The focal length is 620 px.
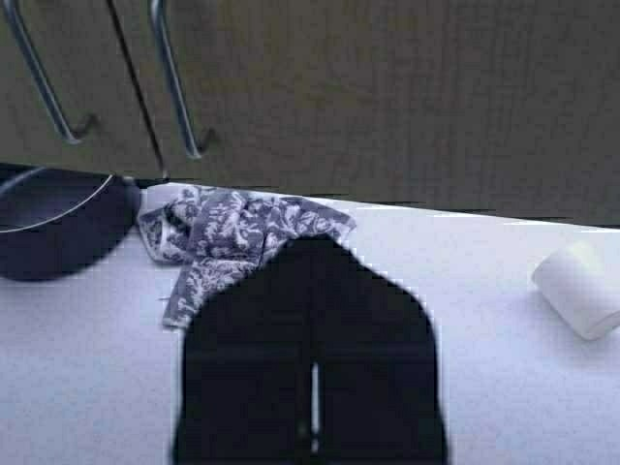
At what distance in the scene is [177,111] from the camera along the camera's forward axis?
1.085 feet

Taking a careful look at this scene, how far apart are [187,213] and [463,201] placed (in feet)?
1.47

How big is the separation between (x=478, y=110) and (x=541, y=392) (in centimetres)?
39.8

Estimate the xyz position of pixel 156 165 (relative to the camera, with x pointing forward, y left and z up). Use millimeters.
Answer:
(382, 112, 31)

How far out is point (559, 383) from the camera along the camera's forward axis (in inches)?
24.39

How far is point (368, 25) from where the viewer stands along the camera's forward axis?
295 mm

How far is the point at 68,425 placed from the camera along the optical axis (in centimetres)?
60.2

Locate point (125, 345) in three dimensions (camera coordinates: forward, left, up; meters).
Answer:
(0.658, 0.226, -0.137)

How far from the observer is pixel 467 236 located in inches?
29.19

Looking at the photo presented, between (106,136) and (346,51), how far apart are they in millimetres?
158

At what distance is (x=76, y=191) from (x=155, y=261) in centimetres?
15.8

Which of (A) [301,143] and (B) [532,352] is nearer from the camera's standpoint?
(A) [301,143]

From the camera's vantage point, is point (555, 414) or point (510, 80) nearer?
point (510, 80)

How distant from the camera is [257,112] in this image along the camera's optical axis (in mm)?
347

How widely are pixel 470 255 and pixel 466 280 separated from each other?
0.04 meters

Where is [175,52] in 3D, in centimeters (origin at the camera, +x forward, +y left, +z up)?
(32.5, 8.5, 8.5)

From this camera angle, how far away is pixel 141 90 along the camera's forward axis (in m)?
0.35

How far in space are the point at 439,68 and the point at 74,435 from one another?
50.8cm

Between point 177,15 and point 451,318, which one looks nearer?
point 177,15

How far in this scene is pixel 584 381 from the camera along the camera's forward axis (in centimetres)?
62.0

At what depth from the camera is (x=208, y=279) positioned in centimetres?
69.0
